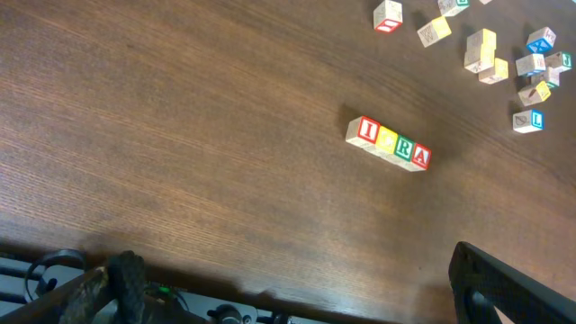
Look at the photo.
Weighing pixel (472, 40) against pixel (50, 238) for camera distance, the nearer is pixel (50, 238).
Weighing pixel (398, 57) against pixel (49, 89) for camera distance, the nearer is pixel (49, 89).
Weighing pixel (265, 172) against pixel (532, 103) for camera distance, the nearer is pixel (265, 172).
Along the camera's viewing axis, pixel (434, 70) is 475 millimeters out.
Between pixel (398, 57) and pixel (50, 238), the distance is 495 millimeters.
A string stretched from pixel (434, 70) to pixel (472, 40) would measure 104 millimeters.
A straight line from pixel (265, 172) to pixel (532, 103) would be 548 millimeters long.
